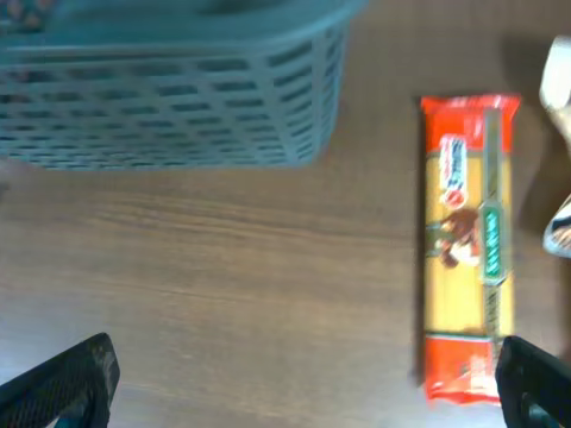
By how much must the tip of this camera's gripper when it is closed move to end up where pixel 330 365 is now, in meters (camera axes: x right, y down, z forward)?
(0.040, 0.119, 0.293)

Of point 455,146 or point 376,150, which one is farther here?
point 376,150

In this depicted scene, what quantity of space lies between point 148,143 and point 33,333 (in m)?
0.277

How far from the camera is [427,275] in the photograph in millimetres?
374

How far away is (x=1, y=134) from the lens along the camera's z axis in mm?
320

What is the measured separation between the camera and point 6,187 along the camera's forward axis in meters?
0.492

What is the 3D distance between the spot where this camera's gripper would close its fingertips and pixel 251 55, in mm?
158

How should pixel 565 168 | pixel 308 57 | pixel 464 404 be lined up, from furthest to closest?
pixel 565 168 > pixel 464 404 > pixel 308 57

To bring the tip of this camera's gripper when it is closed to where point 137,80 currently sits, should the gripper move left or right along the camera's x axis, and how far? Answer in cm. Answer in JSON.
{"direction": "left", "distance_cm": 9.0}

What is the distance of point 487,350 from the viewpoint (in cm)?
33.6

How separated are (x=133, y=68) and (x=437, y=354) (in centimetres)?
33.4

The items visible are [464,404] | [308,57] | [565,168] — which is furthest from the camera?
[565,168]

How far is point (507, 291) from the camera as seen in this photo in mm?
356

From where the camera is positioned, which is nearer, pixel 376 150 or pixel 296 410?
pixel 296 410

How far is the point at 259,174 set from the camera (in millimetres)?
446

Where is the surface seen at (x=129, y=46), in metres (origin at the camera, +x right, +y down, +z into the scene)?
(-0.077, -0.083, 0.194)

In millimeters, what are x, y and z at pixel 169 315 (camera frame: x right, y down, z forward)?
(-124, 110, 424)

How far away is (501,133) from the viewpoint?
38.4 cm

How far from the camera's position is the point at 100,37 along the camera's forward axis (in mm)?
195

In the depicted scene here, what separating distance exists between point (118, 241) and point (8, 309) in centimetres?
14.5

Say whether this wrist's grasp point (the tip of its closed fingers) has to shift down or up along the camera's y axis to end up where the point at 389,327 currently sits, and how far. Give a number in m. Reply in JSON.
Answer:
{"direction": "down", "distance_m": 0.081}

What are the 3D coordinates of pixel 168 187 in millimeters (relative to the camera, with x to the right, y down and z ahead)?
(-136, -31, 459)

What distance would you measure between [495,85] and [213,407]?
18.45 inches

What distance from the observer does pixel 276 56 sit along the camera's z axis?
8.01 inches

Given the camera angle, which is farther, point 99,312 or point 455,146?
point 99,312

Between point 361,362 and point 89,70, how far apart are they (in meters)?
0.337

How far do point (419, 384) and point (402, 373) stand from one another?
0.061ft
